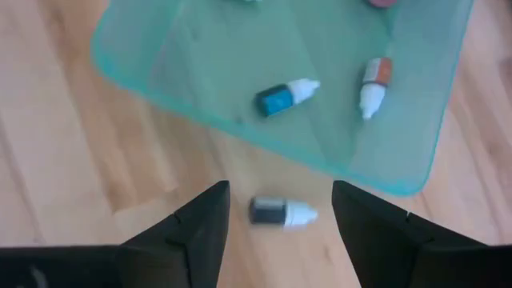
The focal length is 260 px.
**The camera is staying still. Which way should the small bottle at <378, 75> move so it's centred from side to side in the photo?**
Left

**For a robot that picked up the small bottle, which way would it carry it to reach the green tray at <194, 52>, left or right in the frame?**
Left

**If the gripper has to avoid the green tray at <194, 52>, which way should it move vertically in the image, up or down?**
Down

